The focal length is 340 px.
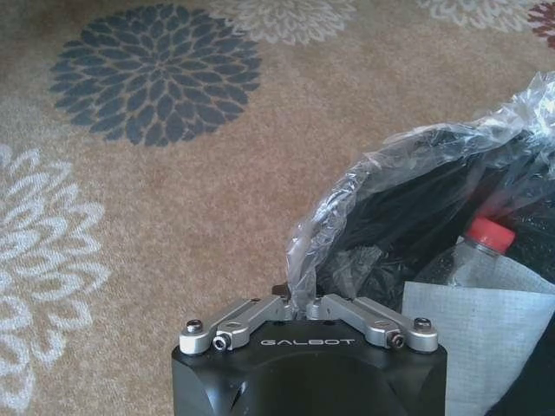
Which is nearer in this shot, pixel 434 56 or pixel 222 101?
pixel 222 101

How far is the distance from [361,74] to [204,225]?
42.9 cm

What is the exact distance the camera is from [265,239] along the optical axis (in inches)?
19.23

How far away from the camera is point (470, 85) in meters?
0.671

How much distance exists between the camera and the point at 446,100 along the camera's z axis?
645mm

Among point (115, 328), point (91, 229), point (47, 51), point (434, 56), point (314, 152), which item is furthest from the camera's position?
point (434, 56)

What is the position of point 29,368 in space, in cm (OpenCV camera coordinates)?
(-28.6, 18.0, 39.0)

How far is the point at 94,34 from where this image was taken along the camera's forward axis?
0.655 meters

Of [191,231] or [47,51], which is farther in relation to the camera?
[47,51]

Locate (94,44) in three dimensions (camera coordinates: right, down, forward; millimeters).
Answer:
(-348, -320, 641)

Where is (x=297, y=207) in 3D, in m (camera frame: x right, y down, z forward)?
(0.029, -0.008, 0.516)

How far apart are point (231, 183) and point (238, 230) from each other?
81mm

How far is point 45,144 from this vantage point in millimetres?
532

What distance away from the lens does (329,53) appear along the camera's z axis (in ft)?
2.236

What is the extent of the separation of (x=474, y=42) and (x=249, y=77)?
0.506 m

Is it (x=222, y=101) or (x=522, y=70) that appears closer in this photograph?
(x=222, y=101)

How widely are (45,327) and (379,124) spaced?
0.582 metres

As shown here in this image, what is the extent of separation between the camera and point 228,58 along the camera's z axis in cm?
65.1

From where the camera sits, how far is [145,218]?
48.8 cm

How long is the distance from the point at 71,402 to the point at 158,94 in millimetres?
474

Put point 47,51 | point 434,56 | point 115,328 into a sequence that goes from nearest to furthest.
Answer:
point 115,328
point 47,51
point 434,56

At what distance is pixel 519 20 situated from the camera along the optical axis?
78.6cm

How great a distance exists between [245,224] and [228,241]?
0.036 meters
